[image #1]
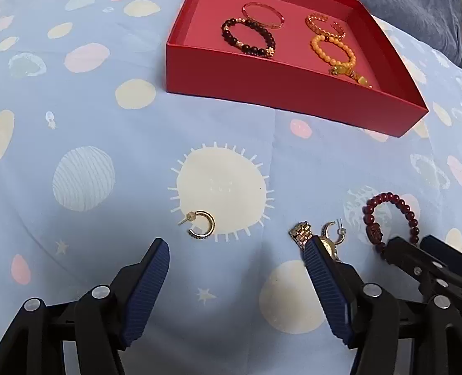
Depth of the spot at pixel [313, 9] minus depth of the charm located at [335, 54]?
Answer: ~4.4 cm
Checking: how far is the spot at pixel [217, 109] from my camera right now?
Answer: ~19.3 cm
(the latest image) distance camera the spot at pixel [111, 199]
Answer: ~15.0 cm
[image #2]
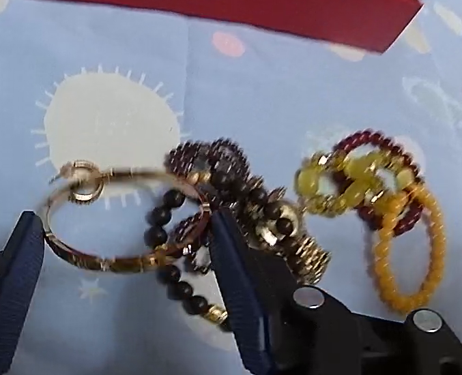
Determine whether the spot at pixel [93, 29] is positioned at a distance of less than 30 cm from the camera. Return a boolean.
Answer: True
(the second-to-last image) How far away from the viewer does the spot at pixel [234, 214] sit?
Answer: ~16.2 cm
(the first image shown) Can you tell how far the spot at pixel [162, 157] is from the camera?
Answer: ~16.8 cm
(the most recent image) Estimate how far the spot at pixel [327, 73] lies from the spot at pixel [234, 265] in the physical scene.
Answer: ~17.1 cm
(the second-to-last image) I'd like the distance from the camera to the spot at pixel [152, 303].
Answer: ~9.3 cm
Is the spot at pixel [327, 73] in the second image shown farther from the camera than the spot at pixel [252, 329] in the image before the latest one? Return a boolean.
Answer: True
